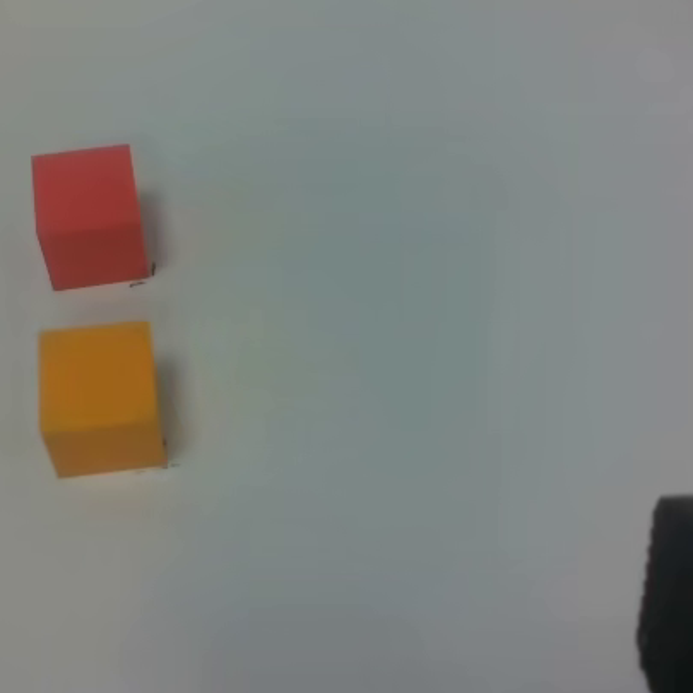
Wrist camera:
Q: In the camera view, which horizontal direction from the orange cube @ (100, 396) is the gripper in?
A: right
Q: If the gripper were moved 50 centimetres forward, would its fingertips pass beyond the orange cube @ (100, 396)?
A: yes
Q: State whether the red cube @ (84, 190) appears to the right or left of the fingertips in the image.
A: left
Q: Is the orange cube @ (100, 396) down or up from the red cube @ (84, 190) as it appears in the image?
A: down
